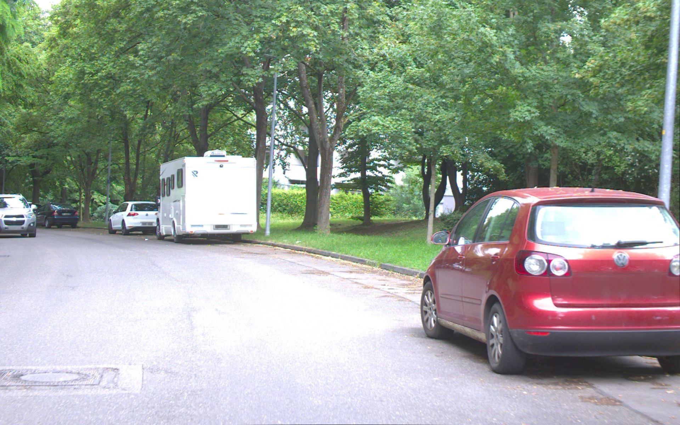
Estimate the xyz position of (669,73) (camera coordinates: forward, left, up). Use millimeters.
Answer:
(15253, -4164, 1680)

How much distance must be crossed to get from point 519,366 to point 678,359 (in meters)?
1.29

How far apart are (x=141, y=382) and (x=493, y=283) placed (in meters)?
3.12

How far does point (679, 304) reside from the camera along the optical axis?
965 cm

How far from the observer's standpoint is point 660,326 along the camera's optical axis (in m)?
9.53

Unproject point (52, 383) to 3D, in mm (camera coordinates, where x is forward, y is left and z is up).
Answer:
(9159, 2156, -1311)

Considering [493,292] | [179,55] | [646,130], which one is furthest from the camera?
[179,55]

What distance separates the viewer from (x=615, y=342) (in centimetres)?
949

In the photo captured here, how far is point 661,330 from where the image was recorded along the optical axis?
9505 mm

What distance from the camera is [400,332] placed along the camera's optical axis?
1322 centimetres

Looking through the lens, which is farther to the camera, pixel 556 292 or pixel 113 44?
pixel 113 44

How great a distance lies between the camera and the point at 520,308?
9770 mm

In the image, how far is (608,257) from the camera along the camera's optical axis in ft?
31.5

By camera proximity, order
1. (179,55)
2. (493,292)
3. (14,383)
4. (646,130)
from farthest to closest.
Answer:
(179,55)
(646,130)
(493,292)
(14,383)

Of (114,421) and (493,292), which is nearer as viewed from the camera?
(114,421)

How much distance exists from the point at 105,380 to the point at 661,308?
14.4 ft

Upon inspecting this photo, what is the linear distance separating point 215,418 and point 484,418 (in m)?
1.78

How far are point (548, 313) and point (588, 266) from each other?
48 centimetres

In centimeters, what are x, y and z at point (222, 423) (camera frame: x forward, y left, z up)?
(773, 74, -136)

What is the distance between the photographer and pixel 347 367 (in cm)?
1034

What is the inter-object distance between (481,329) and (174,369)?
111 inches

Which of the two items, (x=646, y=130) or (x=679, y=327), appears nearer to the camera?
(x=679, y=327)

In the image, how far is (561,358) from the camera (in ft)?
31.4
